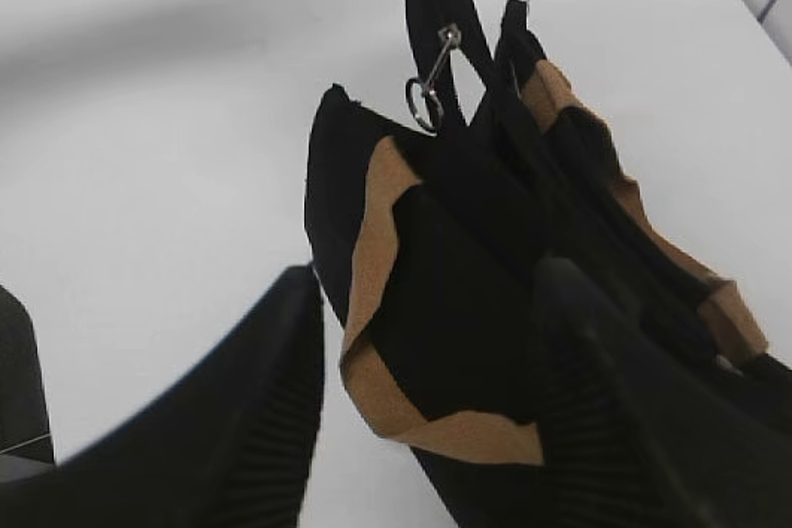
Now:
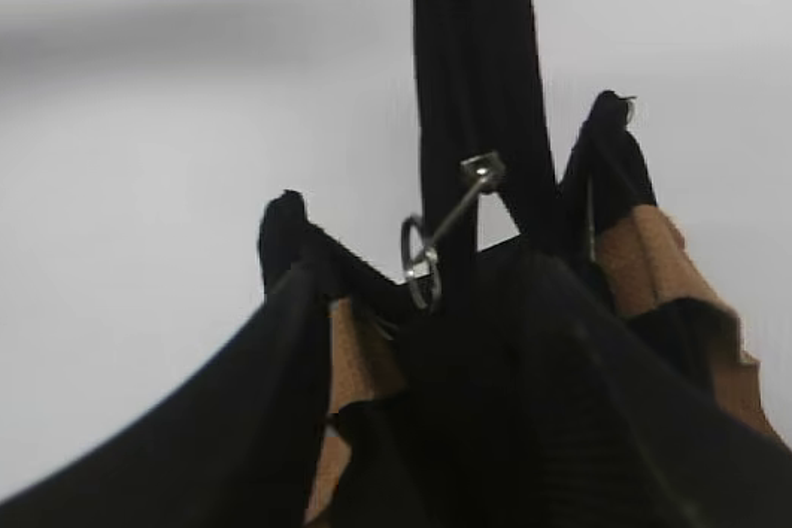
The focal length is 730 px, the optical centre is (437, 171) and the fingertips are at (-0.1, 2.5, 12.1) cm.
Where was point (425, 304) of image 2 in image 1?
[432, 125]
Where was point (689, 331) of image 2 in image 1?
[582, 138]
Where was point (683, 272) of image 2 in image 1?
[569, 96]
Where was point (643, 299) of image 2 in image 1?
[550, 115]
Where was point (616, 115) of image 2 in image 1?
[519, 12]
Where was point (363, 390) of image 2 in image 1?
[414, 179]
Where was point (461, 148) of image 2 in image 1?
[436, 26]
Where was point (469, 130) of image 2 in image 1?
[438, 13]
